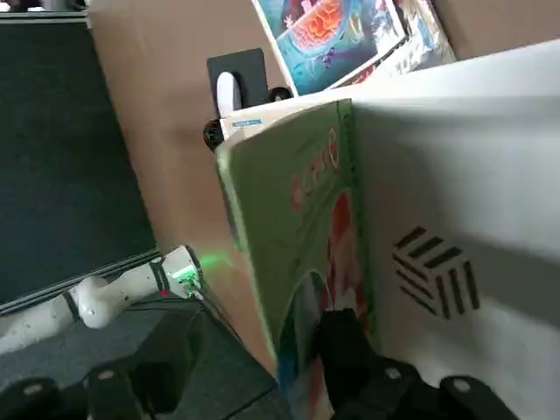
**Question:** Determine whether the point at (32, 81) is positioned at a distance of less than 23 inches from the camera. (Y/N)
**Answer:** N

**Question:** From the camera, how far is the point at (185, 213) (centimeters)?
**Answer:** 116.5 centimeters

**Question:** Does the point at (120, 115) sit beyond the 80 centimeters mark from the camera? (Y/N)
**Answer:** Y

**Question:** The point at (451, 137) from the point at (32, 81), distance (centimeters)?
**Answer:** 175.7 centimeters

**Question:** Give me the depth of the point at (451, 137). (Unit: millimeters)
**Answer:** 182 millimeters

